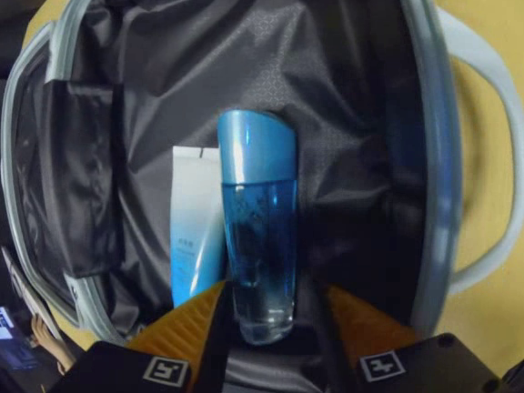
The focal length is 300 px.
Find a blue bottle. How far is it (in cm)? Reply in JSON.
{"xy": [258, 141], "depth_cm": 13.1}
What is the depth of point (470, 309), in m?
0.169
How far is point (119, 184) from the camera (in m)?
0.225
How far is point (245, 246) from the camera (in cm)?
13.9
